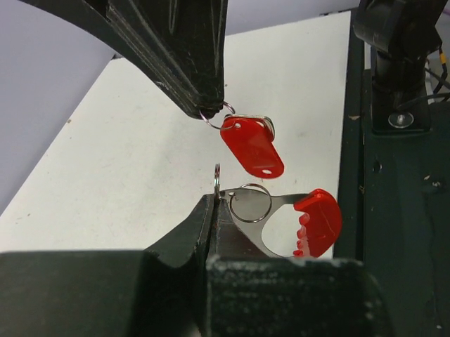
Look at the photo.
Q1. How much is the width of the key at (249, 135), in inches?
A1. 0.8 inches.

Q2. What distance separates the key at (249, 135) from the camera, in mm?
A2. 128 millimeters.

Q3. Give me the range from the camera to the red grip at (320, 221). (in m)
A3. 0.154 meters.

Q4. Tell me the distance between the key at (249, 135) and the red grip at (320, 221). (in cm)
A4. 6.7 centimeters.

